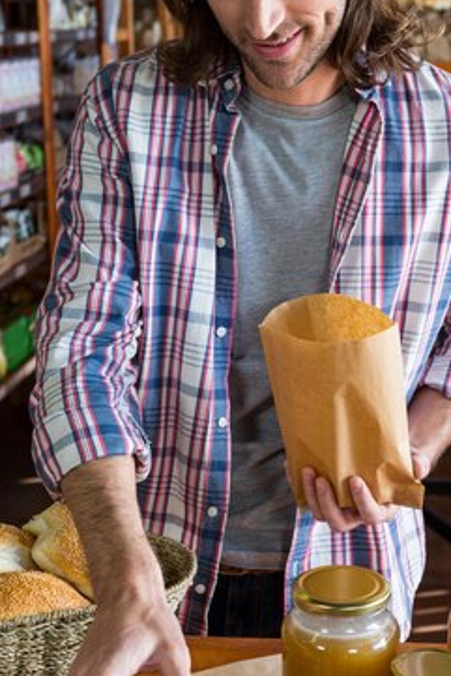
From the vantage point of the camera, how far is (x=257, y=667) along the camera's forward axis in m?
1.42

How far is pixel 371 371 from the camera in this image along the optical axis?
49.0 inches

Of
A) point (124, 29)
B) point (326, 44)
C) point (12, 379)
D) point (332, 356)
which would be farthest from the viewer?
point (124, 29)

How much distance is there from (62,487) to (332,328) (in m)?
0.42

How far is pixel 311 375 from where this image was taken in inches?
49.3

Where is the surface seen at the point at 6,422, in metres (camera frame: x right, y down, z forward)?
(-1.01, 0.39, 5.64)

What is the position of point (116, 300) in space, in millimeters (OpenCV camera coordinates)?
(-146, -50, 1640)

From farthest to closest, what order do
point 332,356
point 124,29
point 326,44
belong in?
point 124,29 → point 326,44 → point 332,356

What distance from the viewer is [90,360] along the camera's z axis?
1.57 meters

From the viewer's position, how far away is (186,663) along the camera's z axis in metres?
1.11

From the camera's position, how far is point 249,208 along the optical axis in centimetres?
170

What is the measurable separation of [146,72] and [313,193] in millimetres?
297

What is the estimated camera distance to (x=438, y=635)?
11.6 ft

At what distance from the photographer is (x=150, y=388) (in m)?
1.73

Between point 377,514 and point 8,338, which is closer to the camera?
point 377,514

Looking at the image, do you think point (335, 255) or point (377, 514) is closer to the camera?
point (377, 514)

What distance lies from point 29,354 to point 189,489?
3849 millimetres

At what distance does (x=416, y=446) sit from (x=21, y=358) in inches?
154

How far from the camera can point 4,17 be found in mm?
5602

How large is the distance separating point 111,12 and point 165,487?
5325 mm

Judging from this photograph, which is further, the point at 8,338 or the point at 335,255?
the point at 8,338

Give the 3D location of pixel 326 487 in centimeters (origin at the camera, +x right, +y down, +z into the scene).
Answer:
(11, 16, 132)

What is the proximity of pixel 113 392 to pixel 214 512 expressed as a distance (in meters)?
0.27
